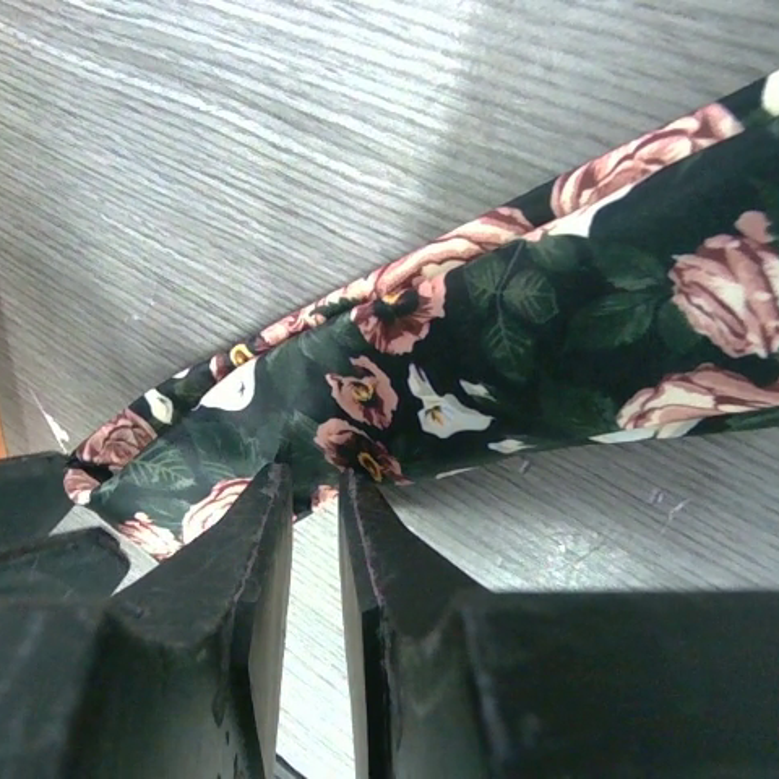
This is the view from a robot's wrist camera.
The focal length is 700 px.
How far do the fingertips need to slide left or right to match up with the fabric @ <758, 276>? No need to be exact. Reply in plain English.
To line the gripper up with the fabric @ <758, 276>, it needs to move 5cm right.
